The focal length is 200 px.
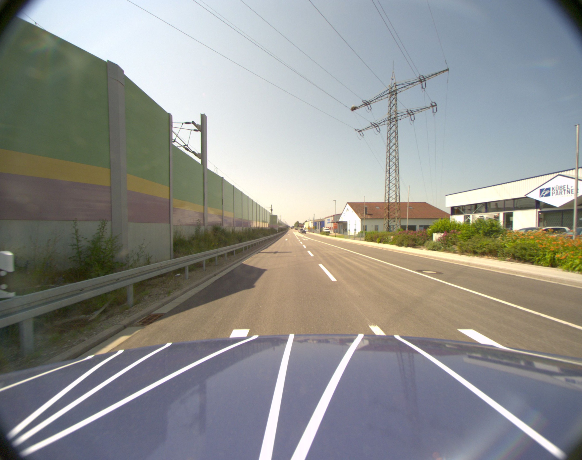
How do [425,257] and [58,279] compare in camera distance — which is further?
[425,257]

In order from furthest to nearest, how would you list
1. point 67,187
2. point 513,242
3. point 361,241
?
1. point 361,241
2. point 513,242
3. point 67,187

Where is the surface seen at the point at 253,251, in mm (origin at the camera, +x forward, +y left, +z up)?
(16381, 3131, -1549)

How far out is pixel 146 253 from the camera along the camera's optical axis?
23.6 feet

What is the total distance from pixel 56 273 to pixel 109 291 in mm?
2719

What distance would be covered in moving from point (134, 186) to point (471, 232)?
685 inches

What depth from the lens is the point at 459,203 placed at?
33118 mm

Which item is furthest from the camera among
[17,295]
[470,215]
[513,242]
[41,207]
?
[470,215]

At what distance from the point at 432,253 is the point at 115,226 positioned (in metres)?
16.3

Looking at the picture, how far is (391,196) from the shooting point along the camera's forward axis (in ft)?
125

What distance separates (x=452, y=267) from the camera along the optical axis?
9.41 m

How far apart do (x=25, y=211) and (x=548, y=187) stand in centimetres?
3619

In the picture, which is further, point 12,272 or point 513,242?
point 513,242

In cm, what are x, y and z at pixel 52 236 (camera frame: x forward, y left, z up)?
(498, 584, -10)

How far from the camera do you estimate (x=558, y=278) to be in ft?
22.7

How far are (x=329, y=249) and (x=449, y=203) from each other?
103 feet

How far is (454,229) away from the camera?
605 inches

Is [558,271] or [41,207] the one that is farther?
[558,271]

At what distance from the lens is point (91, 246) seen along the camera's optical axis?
555 centimetres

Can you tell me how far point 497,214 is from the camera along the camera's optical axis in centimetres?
2745

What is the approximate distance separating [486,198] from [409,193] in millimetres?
15779

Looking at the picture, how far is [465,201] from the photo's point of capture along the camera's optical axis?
105 ft

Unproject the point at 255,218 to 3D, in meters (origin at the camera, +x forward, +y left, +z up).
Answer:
(35.85, 6.42, 2.35)
